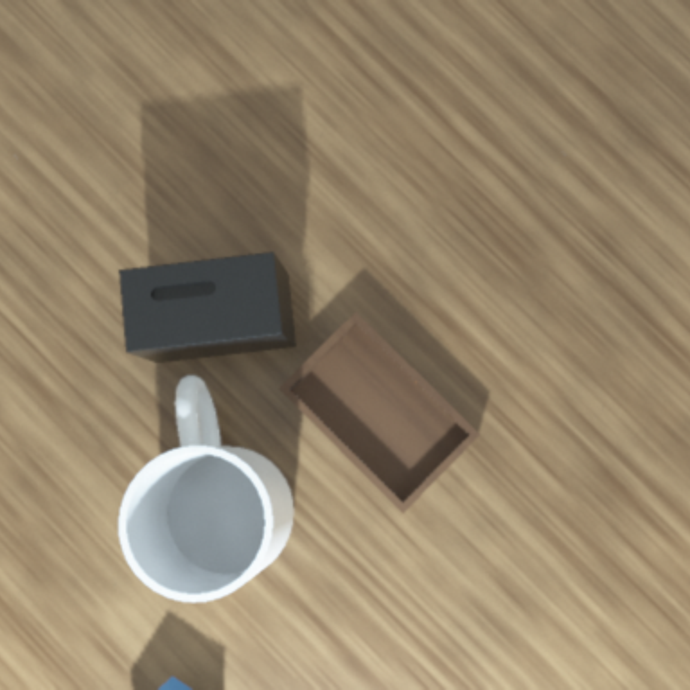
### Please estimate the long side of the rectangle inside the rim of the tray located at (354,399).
approx. 0.085 m

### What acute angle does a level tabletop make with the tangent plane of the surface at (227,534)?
approx. 0°

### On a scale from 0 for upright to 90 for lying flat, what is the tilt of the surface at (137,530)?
approx. 0°

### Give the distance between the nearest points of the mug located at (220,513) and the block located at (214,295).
approx. 0.014 m

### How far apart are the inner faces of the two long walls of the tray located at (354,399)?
approx. 0.050 m

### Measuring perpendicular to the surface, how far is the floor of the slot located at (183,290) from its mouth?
approx. 0.004 m

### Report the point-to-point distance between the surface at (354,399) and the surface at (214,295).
approx. 0.099 m

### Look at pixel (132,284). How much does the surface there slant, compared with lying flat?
approx. 0°

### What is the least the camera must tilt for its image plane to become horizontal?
approx. 7°

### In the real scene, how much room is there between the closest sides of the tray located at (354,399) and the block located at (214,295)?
approx. 0.012 m

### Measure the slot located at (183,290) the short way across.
approx. 0.007 m

